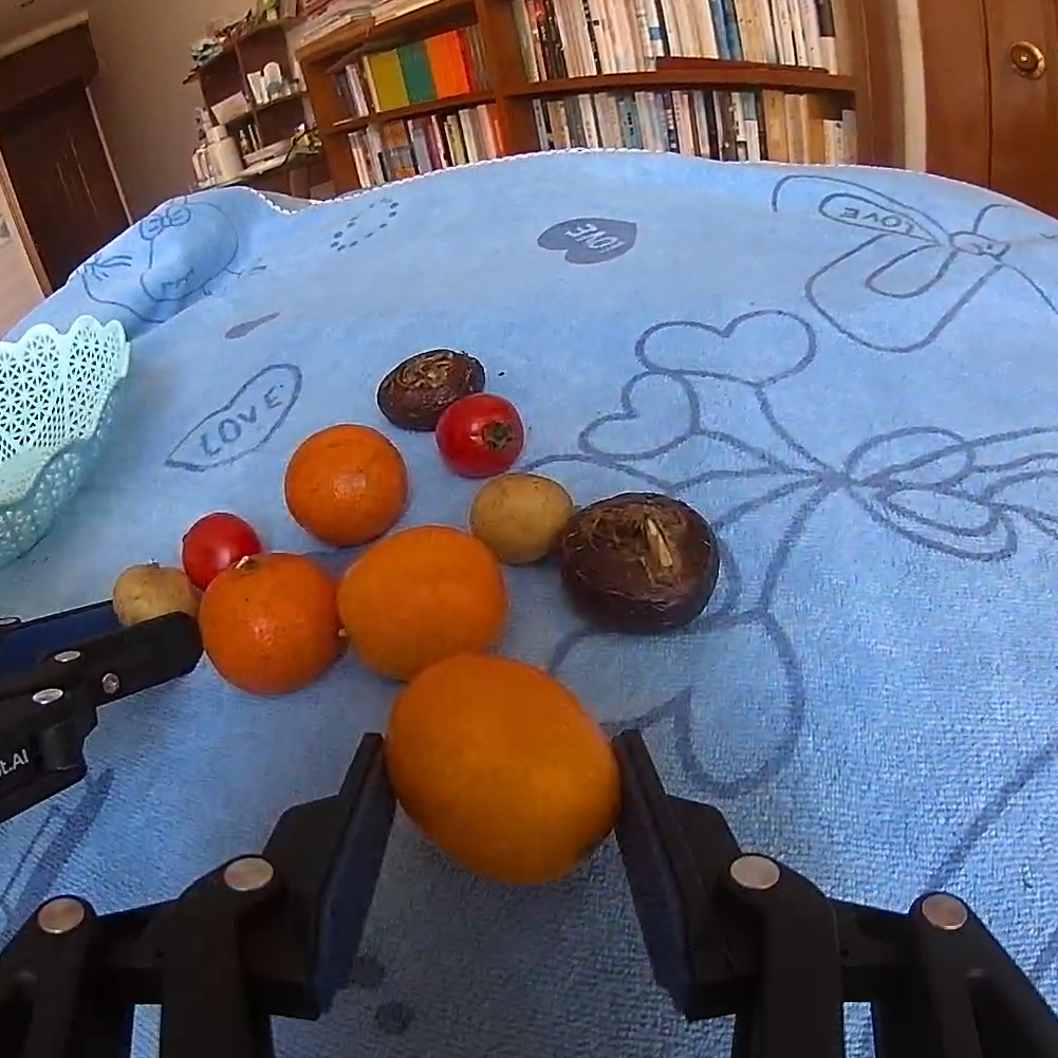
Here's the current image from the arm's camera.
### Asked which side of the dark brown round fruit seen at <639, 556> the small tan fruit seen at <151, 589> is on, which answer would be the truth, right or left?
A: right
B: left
B

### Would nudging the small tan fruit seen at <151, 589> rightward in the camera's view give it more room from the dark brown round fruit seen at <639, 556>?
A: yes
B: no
B

